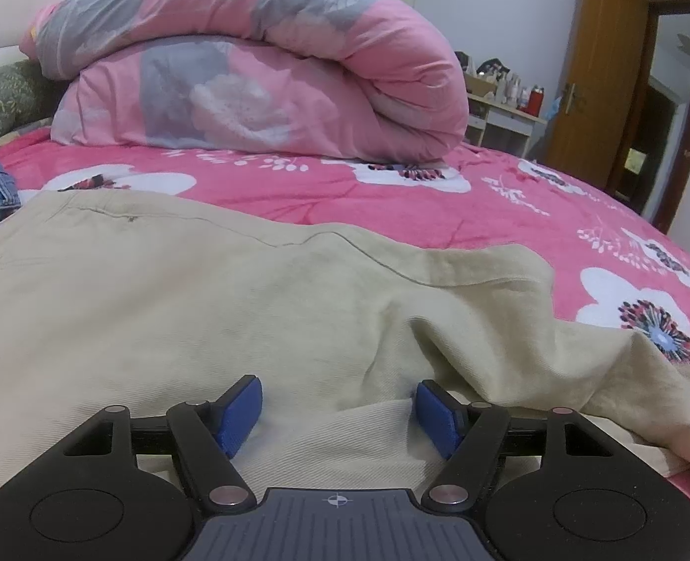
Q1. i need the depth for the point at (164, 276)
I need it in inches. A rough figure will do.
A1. Approximately 8 inches.

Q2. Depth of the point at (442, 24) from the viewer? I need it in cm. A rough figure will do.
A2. Approximately 179 centimeters.

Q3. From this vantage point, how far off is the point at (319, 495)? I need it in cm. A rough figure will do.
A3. Approximately 6 centimeters.

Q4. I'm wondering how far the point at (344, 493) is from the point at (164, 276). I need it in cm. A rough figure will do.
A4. Approximately 17 centimeters.

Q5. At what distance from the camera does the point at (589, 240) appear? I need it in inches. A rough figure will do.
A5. Approximately 18 inches.

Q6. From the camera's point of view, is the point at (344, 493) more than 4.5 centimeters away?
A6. Yes.

